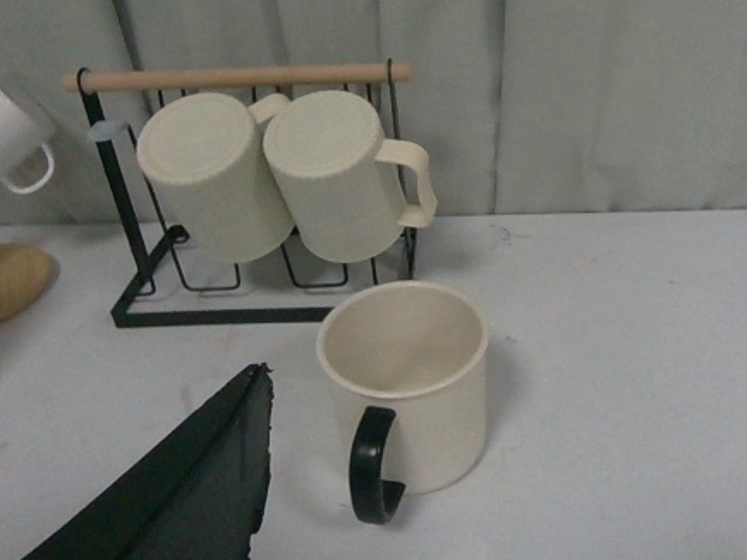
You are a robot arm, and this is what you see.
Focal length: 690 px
Query: As seen in the picture, which way should the gripper move horizontally to close the gap between itself and the small white mug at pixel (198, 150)?
Result: left
Query: Is the gripper to the left or right of the cup in the image?
Result: right
Query: which way does the cup move in the image to get to the small white mug, up or down?
Result: up
